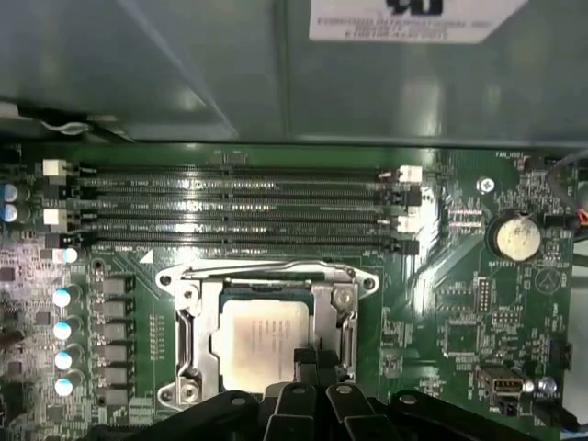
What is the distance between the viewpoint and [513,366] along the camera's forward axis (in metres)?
0.176

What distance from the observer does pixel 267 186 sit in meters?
0.168

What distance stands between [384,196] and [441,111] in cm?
5.7

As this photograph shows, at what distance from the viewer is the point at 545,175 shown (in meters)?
0.169

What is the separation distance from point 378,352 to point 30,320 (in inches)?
6.63

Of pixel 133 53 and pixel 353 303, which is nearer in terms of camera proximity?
pixel 133 53

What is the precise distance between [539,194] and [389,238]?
0.076 meters

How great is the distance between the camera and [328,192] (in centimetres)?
16.8

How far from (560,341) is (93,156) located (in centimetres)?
23.9

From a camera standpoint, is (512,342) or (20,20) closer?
(20,20)

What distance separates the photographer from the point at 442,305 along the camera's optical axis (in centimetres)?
17.3

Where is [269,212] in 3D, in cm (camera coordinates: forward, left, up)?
(16.8, 1.1, 0.6)

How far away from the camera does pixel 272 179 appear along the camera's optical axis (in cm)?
16.8

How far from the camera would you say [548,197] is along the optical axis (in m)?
0.170

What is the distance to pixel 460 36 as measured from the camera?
0.205 feet

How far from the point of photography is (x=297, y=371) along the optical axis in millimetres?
143

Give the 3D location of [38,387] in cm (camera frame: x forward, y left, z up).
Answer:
(17.5, 12.5, -7.9)

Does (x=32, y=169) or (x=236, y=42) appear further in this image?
(x=32, y=169)

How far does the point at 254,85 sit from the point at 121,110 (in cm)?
6.5

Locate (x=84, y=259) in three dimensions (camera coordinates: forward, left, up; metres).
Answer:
(0.171, 0.099, -0.016)

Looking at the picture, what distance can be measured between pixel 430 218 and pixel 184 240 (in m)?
0.116
